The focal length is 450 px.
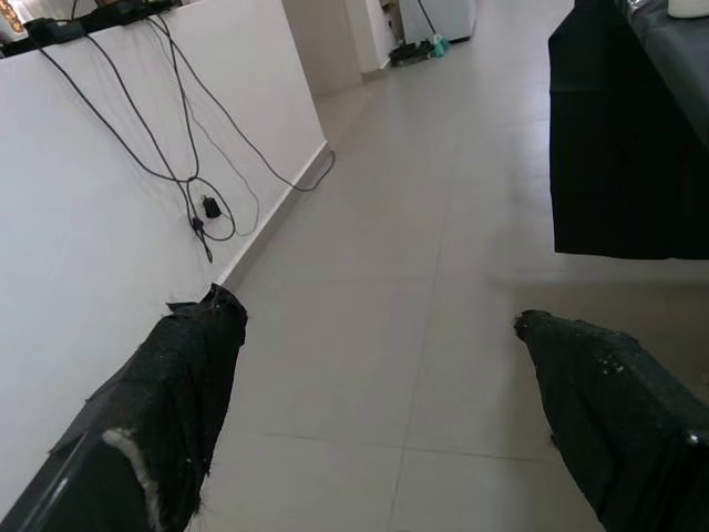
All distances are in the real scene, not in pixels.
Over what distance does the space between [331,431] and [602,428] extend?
99.0cm

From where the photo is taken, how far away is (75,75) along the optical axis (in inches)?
40.78

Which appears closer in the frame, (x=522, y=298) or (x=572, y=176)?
(x=572, y=176)

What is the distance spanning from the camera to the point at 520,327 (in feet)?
0.374

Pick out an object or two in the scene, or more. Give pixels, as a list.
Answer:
- grey floor (422, 223)

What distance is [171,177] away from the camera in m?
1.297

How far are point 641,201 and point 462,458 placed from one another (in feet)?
2.006

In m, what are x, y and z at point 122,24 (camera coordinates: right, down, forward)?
(-0.612, -0.634, 1.169)

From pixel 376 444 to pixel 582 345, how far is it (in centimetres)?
94.0

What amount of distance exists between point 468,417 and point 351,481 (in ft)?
0.889

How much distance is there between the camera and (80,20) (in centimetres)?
111.8

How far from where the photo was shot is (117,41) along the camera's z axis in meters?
1.149

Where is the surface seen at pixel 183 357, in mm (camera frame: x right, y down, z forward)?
(-28, 14, 74)

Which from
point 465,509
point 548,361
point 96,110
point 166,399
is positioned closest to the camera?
point 166,399

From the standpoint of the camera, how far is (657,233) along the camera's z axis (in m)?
0.905

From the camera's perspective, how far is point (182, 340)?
76 mm

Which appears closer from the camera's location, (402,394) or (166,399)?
(166,399)

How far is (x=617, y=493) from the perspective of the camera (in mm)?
72
